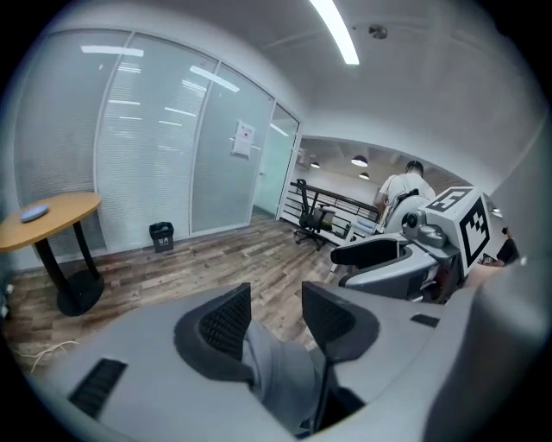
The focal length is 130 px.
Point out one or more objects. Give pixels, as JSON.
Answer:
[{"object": "fabric", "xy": [280, 372]}]

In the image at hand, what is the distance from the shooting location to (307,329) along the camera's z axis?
870 millimetres

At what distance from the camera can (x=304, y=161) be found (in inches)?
199.77

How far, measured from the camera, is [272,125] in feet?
6.747

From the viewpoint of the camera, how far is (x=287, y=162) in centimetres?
279.1

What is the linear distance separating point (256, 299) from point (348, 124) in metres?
3.255

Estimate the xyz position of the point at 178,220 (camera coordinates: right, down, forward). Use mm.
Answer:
(-1229, -1, 1449)

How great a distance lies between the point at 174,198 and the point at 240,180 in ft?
3.269

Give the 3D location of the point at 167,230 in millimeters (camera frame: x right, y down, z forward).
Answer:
(-1199, 115, 1215)

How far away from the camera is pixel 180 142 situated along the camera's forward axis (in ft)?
3.689

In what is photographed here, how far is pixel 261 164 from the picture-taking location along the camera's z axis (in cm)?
229.0

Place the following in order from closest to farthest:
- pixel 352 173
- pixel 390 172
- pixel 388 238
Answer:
pixel 388 238 → pixel 390 172 → pixel 352 173

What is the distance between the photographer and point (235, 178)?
189.0cm

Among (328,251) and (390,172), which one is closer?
(328,251)

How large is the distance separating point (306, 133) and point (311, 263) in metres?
2.738

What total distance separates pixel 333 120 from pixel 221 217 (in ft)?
9.587

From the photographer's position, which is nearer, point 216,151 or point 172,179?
point 172,179

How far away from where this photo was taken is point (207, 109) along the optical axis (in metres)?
1.151
